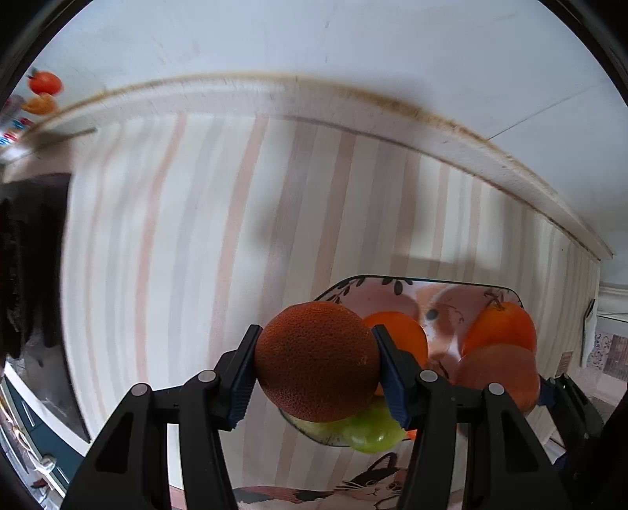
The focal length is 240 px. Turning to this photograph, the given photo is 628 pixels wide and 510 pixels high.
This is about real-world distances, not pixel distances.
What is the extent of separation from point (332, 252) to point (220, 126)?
0.150 metres

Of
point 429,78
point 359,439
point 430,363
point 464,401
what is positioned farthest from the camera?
point 430,363

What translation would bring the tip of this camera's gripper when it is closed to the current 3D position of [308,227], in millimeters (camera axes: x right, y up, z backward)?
(-5, 65, -58)

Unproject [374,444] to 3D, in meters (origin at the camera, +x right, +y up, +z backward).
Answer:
(0.044, -0.134, -0.141)

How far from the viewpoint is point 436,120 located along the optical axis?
0.152 meters

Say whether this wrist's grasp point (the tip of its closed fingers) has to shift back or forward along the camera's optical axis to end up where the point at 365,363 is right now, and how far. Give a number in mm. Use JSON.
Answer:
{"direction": "back", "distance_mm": 43}

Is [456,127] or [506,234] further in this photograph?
[506,234]

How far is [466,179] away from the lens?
20.0 centimetres

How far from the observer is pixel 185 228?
17.9cm

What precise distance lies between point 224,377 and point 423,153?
234 mm

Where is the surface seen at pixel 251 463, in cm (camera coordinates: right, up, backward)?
(-7.0, -21.5, -19.1)

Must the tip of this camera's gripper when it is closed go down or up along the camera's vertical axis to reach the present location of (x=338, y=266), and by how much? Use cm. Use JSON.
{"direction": "up", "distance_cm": 3.4}

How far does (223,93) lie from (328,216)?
0.138 m

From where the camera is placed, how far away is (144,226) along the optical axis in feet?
0.573

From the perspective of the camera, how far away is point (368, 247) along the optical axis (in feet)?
0.635

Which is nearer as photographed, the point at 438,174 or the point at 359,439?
the point at 359,439

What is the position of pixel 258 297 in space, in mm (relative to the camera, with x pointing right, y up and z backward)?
(-45, -25, -187)

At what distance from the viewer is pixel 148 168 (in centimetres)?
17.2

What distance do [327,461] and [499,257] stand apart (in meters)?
0.292

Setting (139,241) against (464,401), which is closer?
(464,401)

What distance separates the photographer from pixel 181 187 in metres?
0.177

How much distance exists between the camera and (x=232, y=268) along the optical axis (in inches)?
7.25

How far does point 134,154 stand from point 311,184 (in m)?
0.182

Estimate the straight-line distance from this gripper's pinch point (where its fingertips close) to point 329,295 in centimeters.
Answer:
3.8

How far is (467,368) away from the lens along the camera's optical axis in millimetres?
122

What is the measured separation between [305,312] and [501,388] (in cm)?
8.3

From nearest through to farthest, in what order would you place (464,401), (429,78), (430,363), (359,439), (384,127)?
1. (464,401)
2. (429,78)
3. (359,439)
4. (384,127)
5. (430,363)
